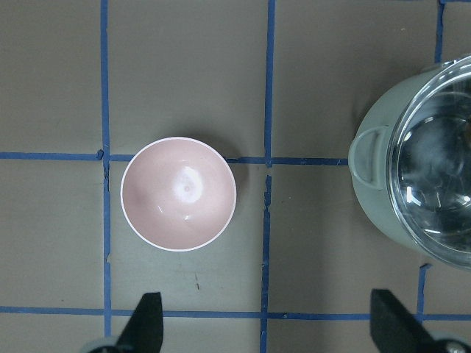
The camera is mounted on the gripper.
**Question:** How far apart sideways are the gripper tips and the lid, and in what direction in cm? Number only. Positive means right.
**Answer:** +24.0

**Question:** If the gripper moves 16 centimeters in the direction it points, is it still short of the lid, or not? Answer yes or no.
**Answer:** Yes

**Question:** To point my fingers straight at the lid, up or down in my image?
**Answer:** up

